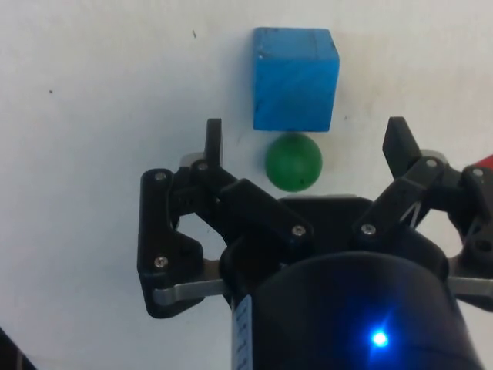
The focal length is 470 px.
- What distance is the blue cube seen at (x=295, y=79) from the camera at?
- 27.3 cm
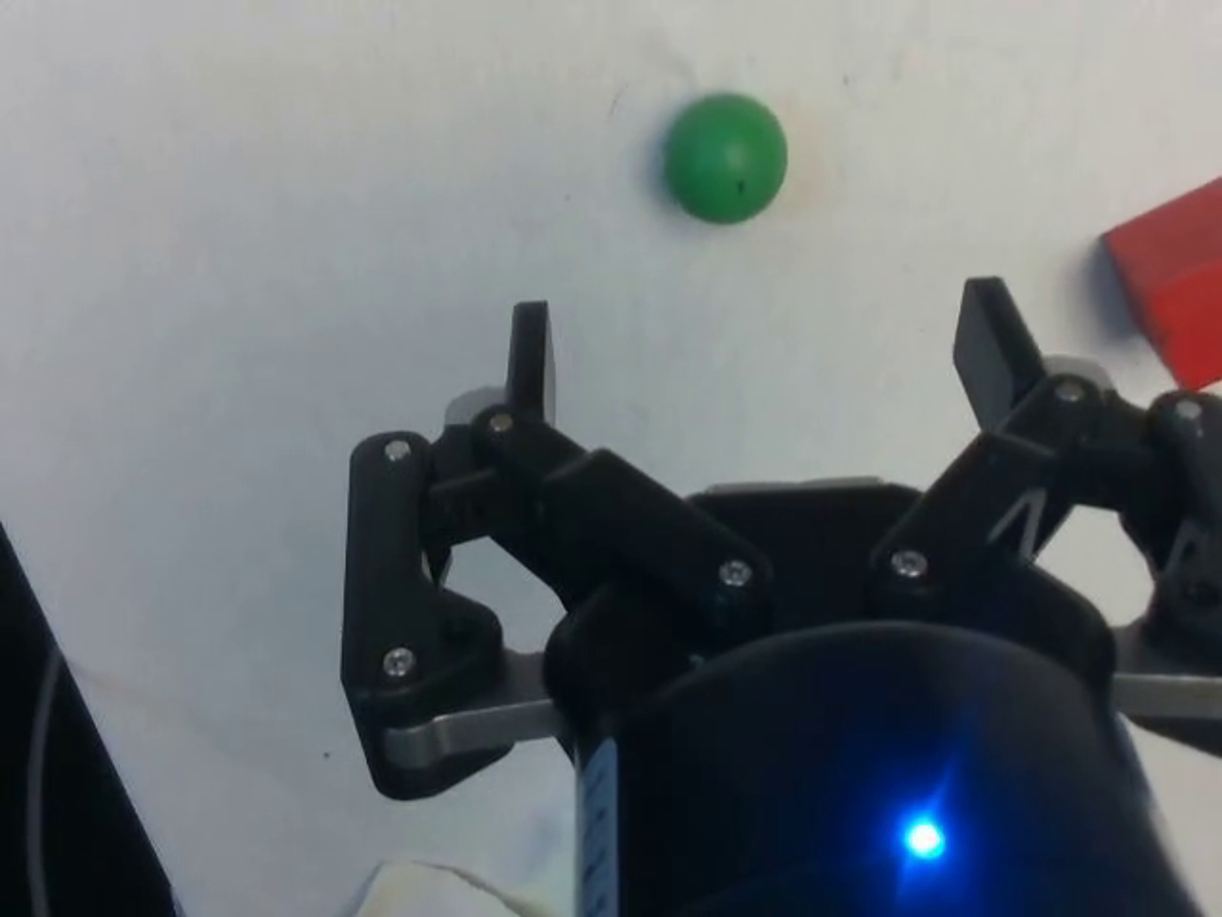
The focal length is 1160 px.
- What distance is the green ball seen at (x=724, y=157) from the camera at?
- 39.0 cm
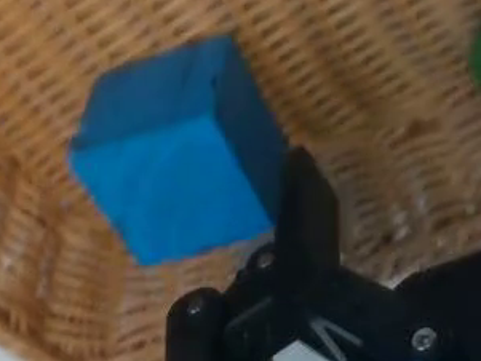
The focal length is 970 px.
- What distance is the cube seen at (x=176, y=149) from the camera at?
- 29.1 cm
